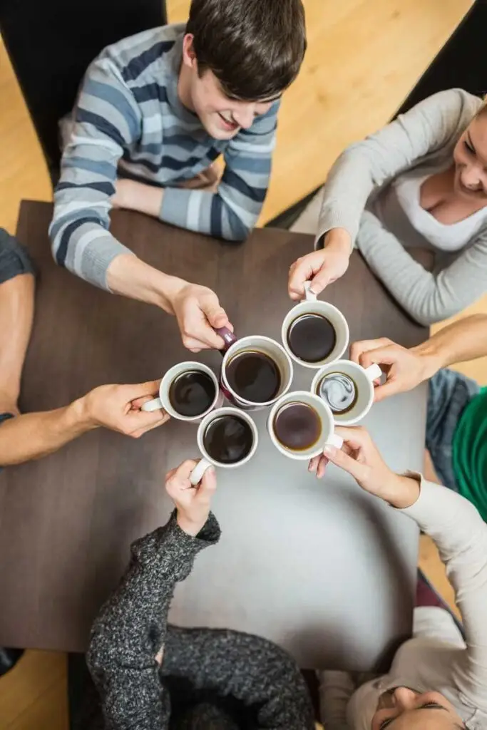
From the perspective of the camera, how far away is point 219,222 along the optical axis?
1.03 m

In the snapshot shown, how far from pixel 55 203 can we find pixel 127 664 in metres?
0.79

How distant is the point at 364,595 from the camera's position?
3.18 feet

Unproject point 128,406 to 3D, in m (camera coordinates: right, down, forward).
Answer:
(-0.18, 0.06, 0.87)

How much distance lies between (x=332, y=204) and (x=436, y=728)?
886mm

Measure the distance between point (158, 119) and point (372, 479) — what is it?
760 mm

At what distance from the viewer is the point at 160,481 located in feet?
3.18

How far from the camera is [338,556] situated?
0.97m

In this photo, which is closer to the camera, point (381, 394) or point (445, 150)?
point (381, 394)

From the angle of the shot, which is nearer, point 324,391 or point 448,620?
point 324,391

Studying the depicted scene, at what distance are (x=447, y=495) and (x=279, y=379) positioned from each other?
1.29 ft

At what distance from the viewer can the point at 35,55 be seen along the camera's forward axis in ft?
3.46

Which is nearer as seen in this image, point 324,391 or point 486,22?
point 324,391

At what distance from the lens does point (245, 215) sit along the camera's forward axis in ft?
3.50

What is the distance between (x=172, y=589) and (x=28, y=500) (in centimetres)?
29

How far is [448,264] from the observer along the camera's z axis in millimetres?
1267

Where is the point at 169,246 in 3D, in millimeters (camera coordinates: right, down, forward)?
(-140, -224, 1055)

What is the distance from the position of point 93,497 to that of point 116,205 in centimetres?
54

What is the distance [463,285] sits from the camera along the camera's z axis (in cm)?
110

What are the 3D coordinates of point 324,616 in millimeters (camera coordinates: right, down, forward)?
(139, 430, 958)

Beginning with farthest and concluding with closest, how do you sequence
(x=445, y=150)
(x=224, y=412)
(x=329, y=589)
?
1. (x=445, y=150)
2. (x=329, y=589)
3. (x=224, y=412)

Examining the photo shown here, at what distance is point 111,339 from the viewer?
1.00 m

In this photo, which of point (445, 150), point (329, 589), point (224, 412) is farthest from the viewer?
point (445, 150)
